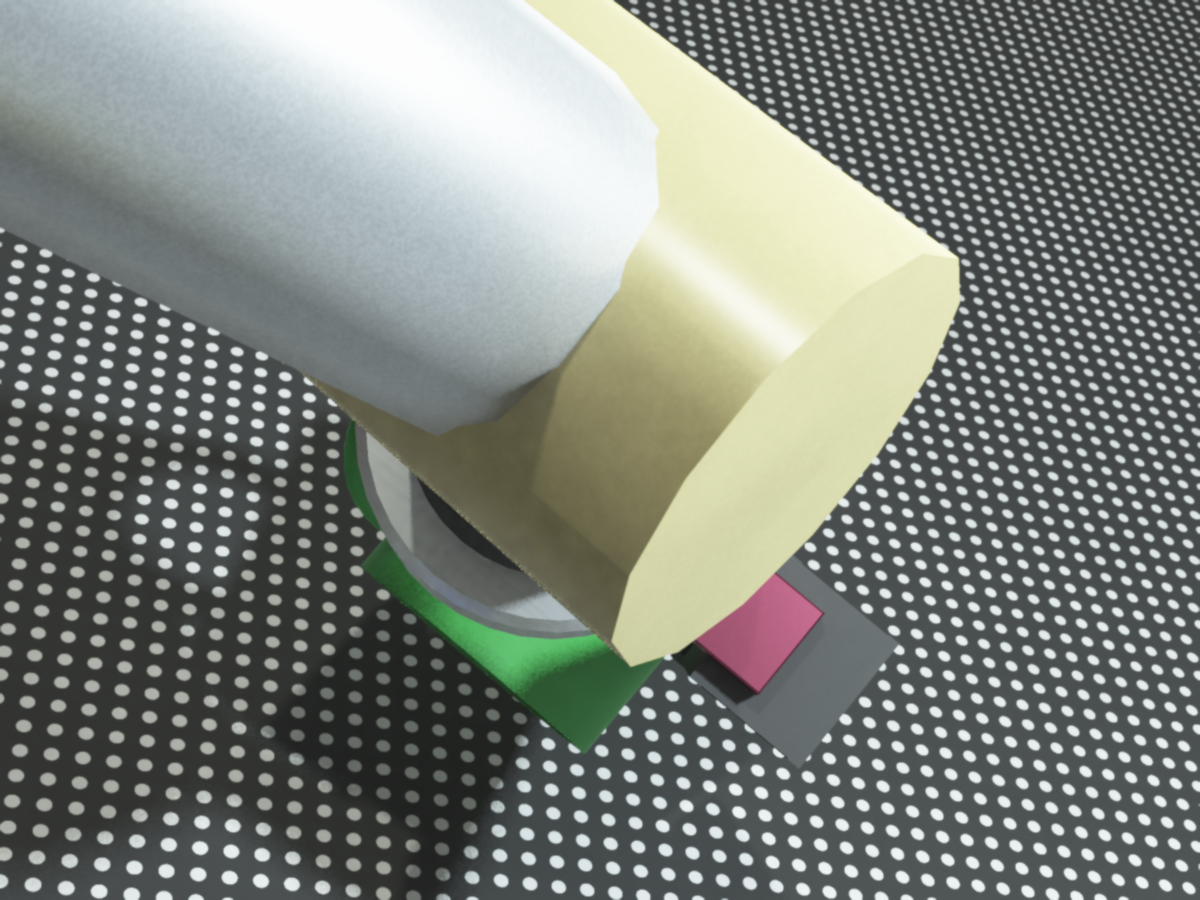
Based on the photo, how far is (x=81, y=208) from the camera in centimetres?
19.6

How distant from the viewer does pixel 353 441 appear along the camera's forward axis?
51.7 cm

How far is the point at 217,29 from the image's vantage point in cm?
18.9

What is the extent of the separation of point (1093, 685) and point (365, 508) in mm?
295

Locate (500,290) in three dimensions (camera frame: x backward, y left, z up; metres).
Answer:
(-0.229, 0.011, 0.018)

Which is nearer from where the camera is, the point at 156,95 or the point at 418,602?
the point at 156,95

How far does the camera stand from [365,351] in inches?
8.99

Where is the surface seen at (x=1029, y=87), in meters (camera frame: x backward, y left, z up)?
(-0.989, -0.206, 0.174)

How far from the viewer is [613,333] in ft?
0.786

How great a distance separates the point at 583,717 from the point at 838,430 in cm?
27.2

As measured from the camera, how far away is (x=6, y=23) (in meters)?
0.176

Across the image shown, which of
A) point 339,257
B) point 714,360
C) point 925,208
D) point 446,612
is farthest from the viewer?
point 925,208

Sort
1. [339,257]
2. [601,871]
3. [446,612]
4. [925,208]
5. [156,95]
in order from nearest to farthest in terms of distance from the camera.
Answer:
[156,95] < [339,257] < [446,612] < [601,871] < [925,208]

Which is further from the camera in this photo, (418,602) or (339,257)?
(418,602)

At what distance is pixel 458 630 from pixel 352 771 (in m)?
0.087

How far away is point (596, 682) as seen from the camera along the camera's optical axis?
52.8 cm

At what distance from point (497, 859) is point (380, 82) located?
39.9 cm

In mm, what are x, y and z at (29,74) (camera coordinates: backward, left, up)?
(-180, 50, 33)

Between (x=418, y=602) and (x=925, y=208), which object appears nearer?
(x=418, y=602)

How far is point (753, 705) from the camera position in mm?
440

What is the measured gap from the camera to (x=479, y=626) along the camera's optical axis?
0.516 m

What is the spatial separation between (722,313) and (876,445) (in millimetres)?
61

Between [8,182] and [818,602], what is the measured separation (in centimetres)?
27.9
